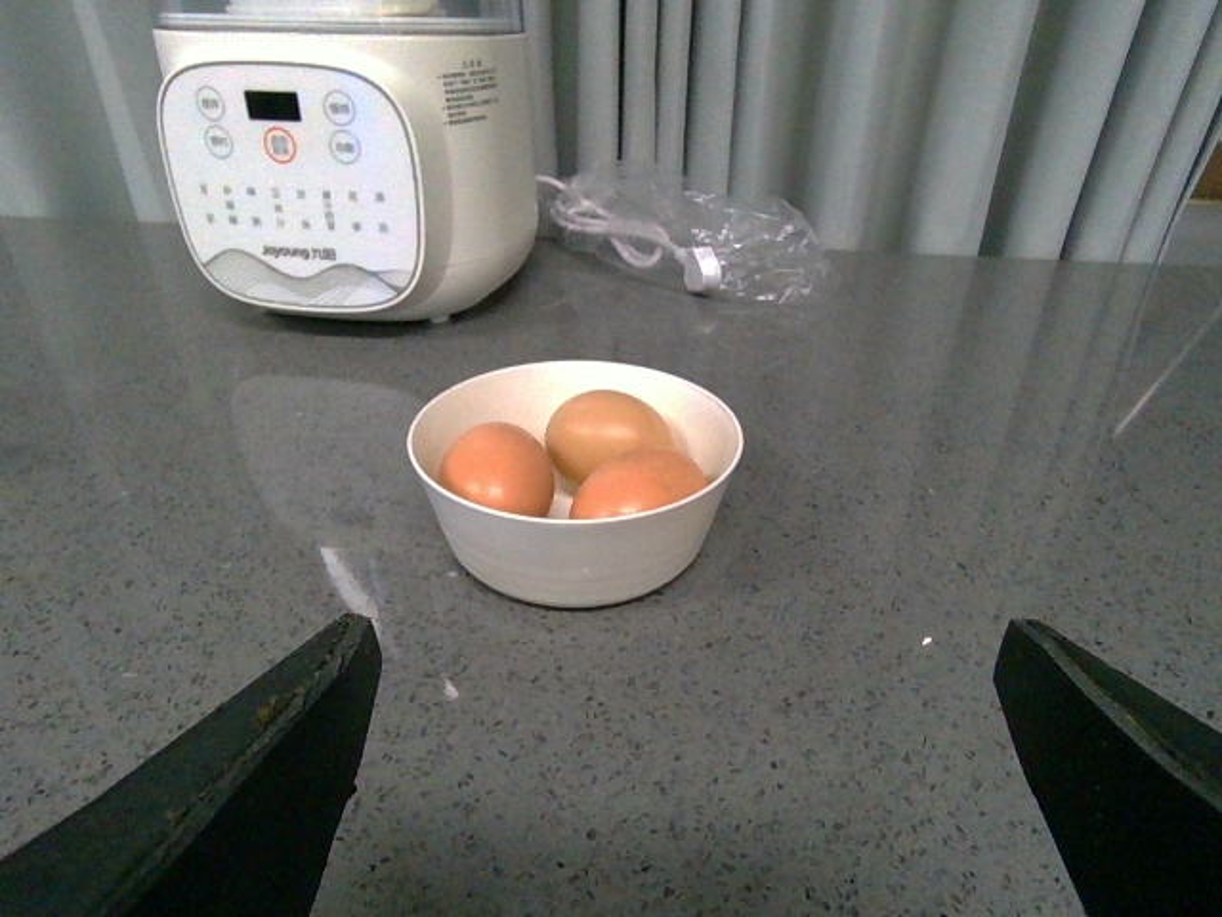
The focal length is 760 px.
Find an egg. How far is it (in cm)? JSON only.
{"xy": [493, 467], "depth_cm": 26.4}
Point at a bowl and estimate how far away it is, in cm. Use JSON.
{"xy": [558, 562], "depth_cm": 23.7}
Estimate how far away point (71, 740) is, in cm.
21.2
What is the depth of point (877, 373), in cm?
44.1
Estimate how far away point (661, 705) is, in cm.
22.5
